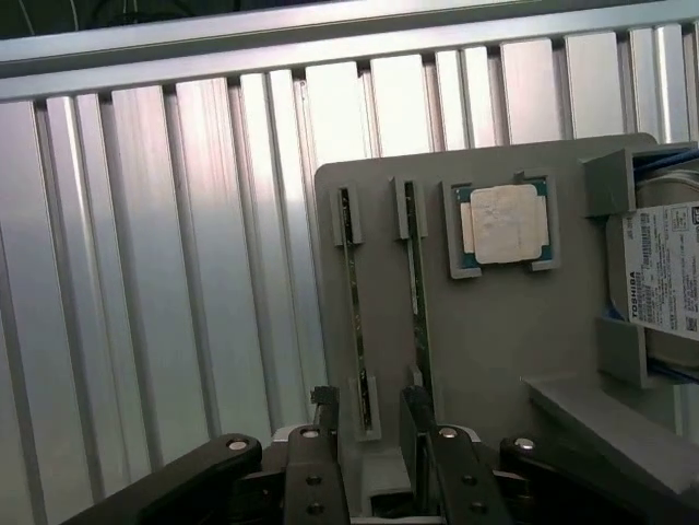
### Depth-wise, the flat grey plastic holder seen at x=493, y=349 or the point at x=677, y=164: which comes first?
The point at x=677, y=164.

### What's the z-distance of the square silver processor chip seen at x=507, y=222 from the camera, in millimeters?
243 mm.

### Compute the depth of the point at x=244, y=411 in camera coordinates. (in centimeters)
26.9 cm.

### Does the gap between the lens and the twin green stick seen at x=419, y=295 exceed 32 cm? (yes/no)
No.

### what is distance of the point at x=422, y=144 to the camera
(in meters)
0.263 m.

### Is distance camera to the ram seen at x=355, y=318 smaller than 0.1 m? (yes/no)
No.

